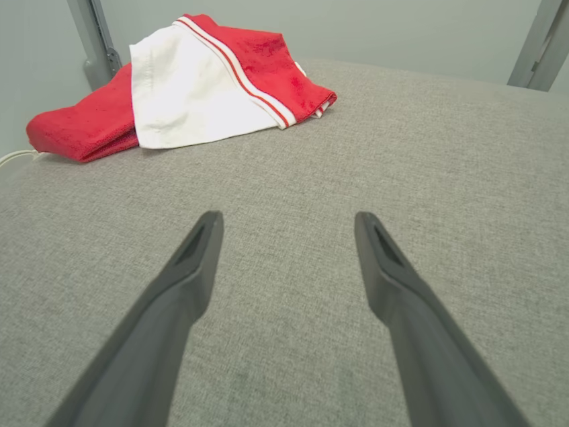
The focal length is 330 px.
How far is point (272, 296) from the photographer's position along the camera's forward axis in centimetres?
18.1

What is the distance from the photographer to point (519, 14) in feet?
1.817

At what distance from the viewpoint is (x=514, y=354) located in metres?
0.157

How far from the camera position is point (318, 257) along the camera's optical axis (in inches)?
7.69

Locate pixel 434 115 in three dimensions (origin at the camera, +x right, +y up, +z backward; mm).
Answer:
(140, 91, -303)

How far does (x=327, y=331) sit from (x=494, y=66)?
684mm

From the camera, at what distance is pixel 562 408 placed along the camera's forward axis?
0.142 meters

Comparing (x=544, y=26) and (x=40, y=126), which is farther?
(x=544, y=26)

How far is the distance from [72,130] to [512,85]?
746mm

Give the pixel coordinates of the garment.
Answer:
[199, 87]

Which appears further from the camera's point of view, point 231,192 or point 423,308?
point 231,192

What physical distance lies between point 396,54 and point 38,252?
693 millimetres

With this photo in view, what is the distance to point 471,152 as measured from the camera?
260 mm

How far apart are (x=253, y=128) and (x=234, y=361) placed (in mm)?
194

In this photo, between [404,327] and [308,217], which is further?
[308,217]

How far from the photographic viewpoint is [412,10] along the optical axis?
0.600 m

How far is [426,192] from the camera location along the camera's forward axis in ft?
0.751

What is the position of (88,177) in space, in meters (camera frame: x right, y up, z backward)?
(-0.153, 0.028, -0.251)
